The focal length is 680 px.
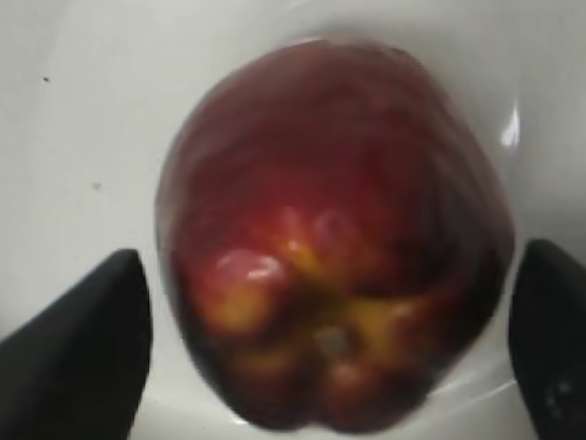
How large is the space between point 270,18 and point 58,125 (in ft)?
0.189

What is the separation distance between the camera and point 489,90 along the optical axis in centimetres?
15.0

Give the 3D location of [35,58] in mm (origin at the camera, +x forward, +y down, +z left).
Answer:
(156, -37, 58)

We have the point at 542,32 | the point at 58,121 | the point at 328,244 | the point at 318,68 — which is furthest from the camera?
the point at 58,121

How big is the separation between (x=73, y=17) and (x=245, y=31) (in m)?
0.038

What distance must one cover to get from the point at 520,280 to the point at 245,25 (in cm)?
8.0

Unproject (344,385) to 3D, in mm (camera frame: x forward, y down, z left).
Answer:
(97, 23, -7)

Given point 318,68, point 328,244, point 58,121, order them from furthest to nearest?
1. point 58,121
2. point 318,68
3. point 328,244

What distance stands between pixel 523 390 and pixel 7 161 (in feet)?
0.420

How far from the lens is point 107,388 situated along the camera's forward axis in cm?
10.2

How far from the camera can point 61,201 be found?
0.175 m

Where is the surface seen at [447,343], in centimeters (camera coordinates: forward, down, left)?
(10.1, 1.8, -2.3)

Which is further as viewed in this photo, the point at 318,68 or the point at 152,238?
the point at 152,238

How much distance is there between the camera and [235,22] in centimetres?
14.9

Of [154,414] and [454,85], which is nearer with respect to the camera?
[454,85]

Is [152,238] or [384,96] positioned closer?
[384,96]

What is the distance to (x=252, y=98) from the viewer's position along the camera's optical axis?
0.361 feet

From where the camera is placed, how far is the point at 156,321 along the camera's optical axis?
7.62 inches

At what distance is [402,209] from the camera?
3.69 inches

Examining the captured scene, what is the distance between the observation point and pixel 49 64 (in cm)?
15.7

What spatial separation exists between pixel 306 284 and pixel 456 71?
0.263 feet

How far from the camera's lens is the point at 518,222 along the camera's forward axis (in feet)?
0.539

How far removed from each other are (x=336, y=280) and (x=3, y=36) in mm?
105
